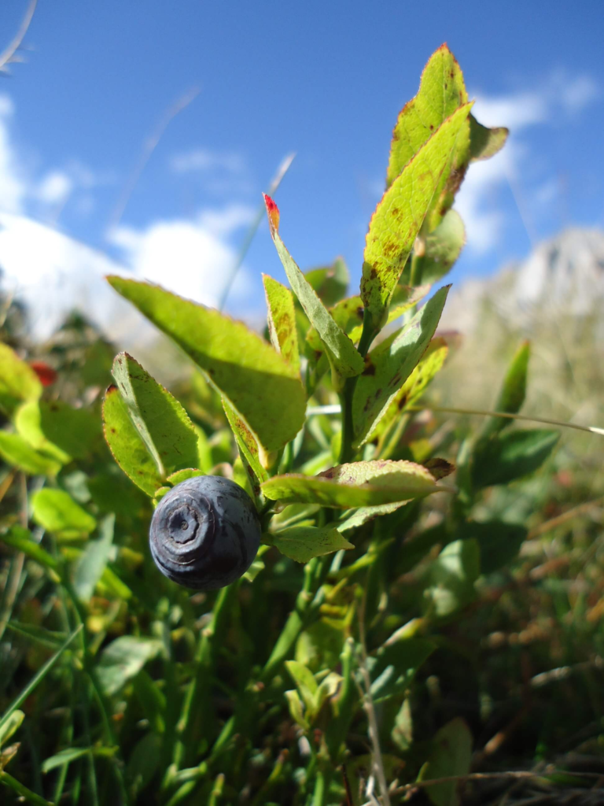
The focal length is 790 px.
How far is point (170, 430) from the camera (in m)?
0.063
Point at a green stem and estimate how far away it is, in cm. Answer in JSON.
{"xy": [201, 678], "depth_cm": 8.1}
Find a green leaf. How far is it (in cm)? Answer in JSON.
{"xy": [404, 216], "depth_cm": 5.8}
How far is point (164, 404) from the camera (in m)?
0.063
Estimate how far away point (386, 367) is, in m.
0.063
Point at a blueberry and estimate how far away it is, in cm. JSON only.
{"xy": [204, 533], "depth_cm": 5.6}
